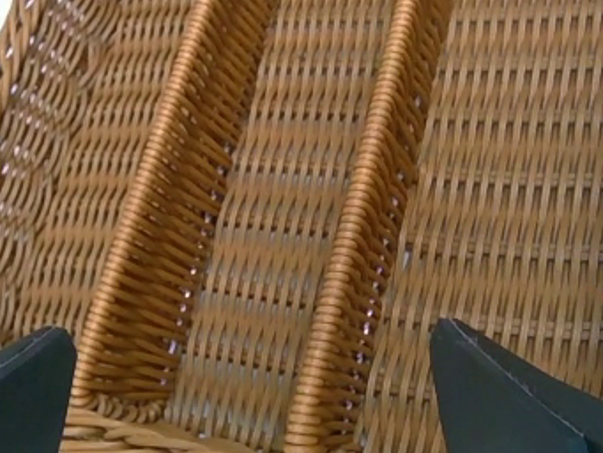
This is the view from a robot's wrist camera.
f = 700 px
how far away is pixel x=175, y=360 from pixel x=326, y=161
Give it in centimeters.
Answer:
10.6 centimeters
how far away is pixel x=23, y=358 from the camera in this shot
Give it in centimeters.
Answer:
12.0 centimeters
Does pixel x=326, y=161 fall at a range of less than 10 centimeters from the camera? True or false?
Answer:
false
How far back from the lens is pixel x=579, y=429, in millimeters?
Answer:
85 millimeters
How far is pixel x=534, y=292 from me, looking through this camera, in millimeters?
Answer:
253 millimeters
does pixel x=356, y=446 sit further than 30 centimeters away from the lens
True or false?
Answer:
false
